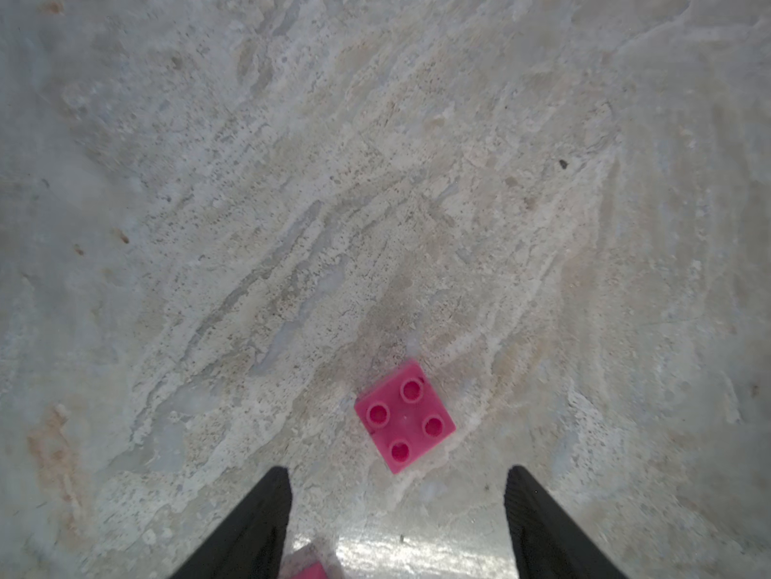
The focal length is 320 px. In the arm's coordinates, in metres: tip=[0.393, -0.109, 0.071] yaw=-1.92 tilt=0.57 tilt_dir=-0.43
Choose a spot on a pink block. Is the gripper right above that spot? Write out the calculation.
Pink block: pixel (407, 420)
Spot straight below the gripper: (394, 437)
Error right in the picture ≈ 0.005 m
Error up in the picture ≈ 0.006 m
Picture right, in the arm's axes = (cos(yaw), sin(yaw)) = (cos(-1.92), sin(-1.92)) = (-0.342, -0.940)
Picture up, in the arm's axes = (-sin(yaw), cos(yaw)) = (0.940, -0.342)
Move = error right × picture right + error up × picture up = 0.005 × (-0.342, -0.940) + 0.006 × (0.940, -0.342) = (0.004, -0.007) m
Target = tip + move = (0.393, -0.109) + (0.004, -0.007) = (0.397, -0.116) m
Length of the move = √(0.004² + (-0.007)²) = 0.008 m
Lined up (within 0.02 m)? 0.008 < 0.02, so yes
